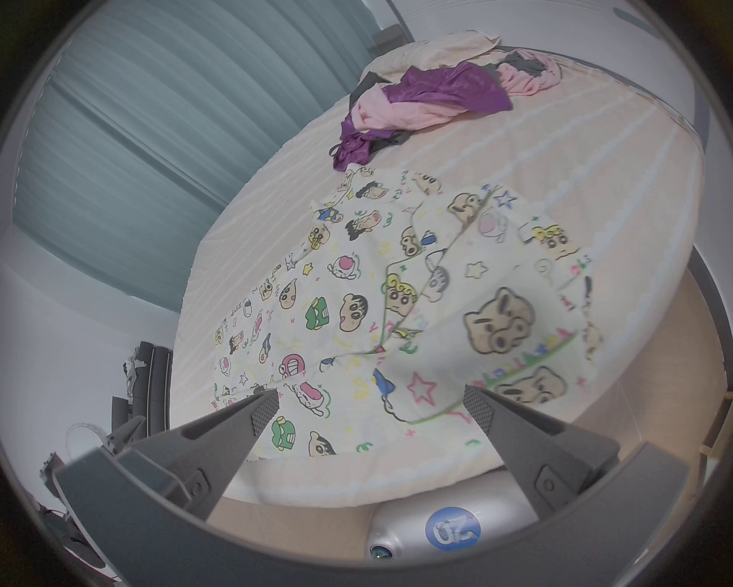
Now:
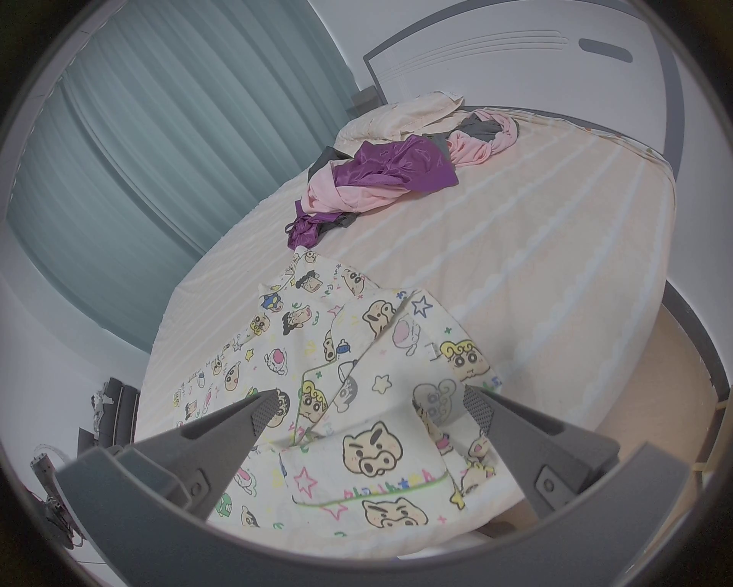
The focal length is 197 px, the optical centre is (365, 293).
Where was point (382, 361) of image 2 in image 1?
[471, 251]
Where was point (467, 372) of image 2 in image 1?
[560, 252]
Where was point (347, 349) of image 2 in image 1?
[434, 239]
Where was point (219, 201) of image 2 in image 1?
[239, 151]
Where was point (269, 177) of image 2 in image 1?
[291, 122]
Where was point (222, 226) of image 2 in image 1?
[244, 175]
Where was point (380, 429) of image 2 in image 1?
[506, 295]
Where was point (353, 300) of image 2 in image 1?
[432, 197]
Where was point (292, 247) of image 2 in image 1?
[340, 167]
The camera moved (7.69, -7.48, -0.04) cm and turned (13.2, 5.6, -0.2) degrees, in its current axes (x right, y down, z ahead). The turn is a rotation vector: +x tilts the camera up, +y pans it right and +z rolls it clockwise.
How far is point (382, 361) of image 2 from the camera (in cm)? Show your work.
In image 1: (471, 251)
Lens distortion: too large to triangulate
Depth by eye ≈ 20.9 cm
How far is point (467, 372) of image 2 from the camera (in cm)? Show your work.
In image 1: (560, 252)
Lens distortion: too large to triangulate
Depth by eye ≈ 16.2 cm
